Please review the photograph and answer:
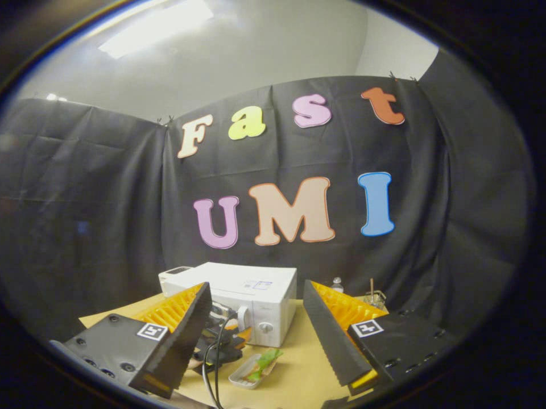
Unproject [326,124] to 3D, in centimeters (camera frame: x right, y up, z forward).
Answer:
(27.5, 45.5, 81.2)

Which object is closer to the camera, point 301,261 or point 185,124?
point 301,261

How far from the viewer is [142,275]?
0.888 meters

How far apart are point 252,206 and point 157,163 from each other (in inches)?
32.67

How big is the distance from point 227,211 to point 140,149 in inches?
33.02

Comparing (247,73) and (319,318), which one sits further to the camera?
(247,73)

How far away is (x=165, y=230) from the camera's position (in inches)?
42.50

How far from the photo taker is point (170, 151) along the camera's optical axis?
1.111m

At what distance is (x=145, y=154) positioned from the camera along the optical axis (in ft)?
3.337

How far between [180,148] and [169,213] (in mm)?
513

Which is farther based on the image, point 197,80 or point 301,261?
point 197,80

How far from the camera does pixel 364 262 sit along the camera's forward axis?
73.6 cm

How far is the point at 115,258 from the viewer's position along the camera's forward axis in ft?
2.526

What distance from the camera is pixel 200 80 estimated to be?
1.117 meters

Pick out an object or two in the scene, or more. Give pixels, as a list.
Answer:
- small shallow tray (245,380)
- dark cable (216,366)

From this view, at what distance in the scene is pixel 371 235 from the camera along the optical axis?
2.406 feet

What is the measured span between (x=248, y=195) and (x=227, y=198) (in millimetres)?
123

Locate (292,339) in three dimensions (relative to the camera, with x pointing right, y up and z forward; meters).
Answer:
(0.085, -0.538, 0.471)
